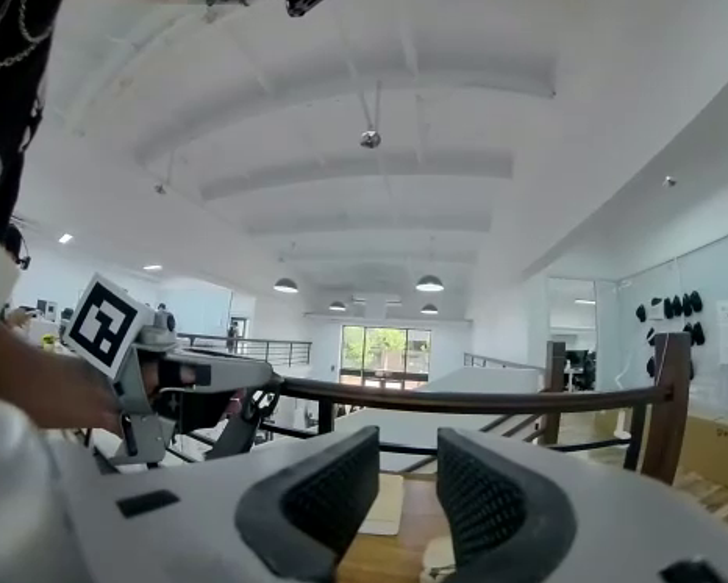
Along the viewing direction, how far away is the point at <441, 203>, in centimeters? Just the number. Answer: 381.2
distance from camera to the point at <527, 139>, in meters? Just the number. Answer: 2.100
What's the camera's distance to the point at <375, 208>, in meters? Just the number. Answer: 4.239
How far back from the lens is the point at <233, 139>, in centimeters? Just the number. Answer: 287.2
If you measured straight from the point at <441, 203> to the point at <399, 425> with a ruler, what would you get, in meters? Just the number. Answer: 3.477
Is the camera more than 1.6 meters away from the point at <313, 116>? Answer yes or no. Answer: yes
